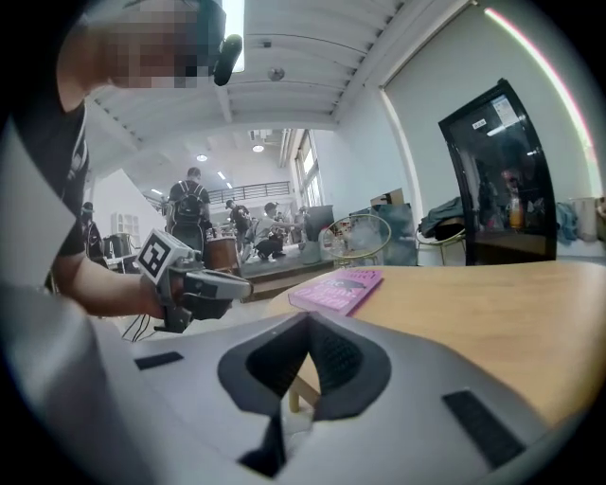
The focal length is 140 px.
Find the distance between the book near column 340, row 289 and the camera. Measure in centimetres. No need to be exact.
33 centimetres
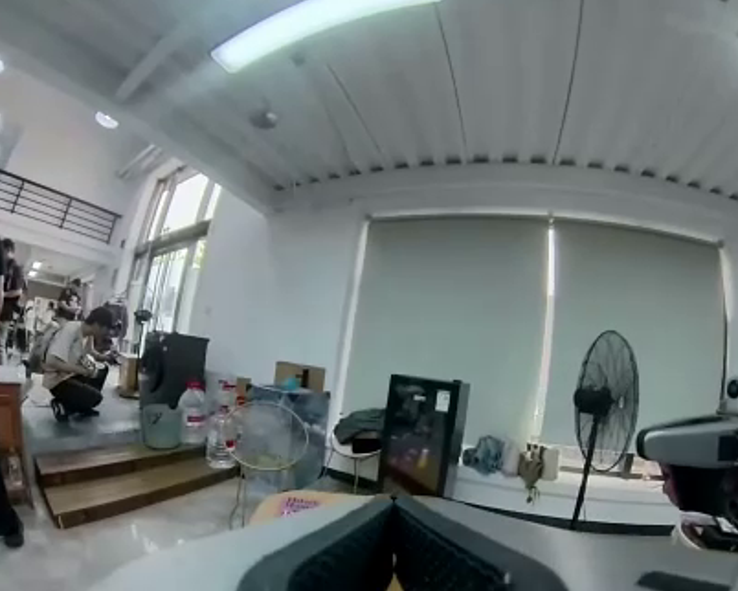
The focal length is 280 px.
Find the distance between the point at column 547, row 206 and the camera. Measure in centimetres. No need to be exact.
218 centimetres
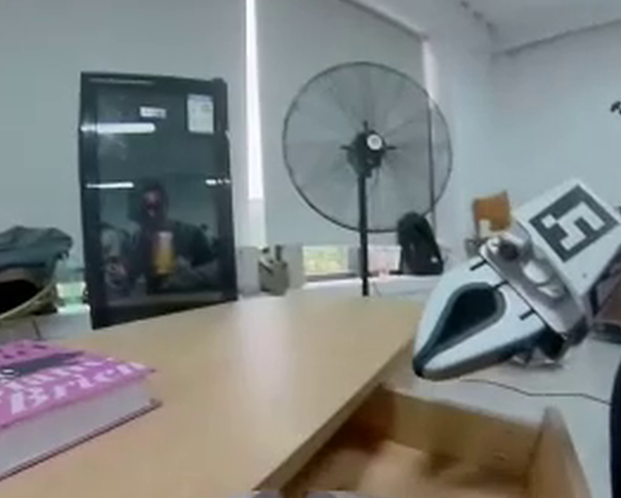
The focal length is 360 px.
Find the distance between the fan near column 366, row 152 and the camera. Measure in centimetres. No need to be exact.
166 centimetres
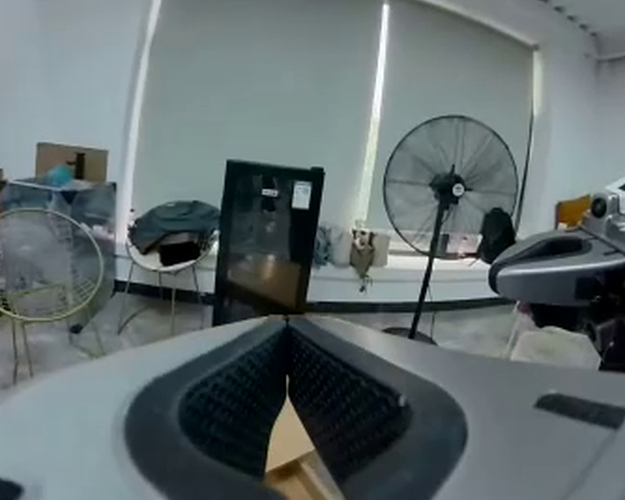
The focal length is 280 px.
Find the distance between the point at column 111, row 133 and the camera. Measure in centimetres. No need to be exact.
148 centimetres
